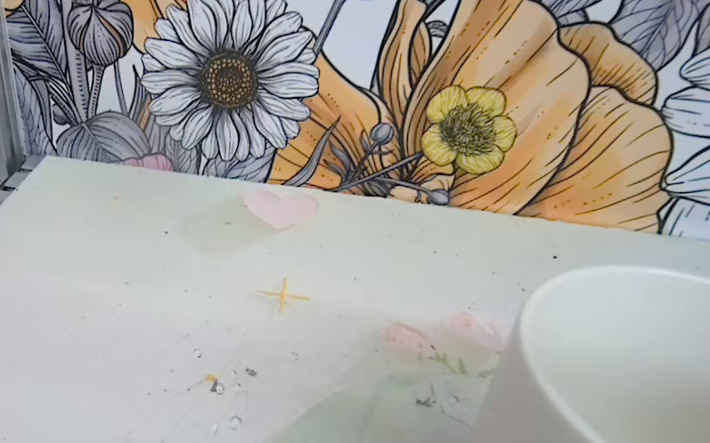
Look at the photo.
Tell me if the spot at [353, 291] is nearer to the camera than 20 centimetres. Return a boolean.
false
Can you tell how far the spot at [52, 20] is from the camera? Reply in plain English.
The spot at [52, 20] sits about 40.8 centimetres away.
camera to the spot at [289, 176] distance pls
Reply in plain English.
I'd estimate 46.8 centimetres.
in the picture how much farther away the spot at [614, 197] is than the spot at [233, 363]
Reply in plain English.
The spot at [614, 197] is 19.5 centimetres farther back.
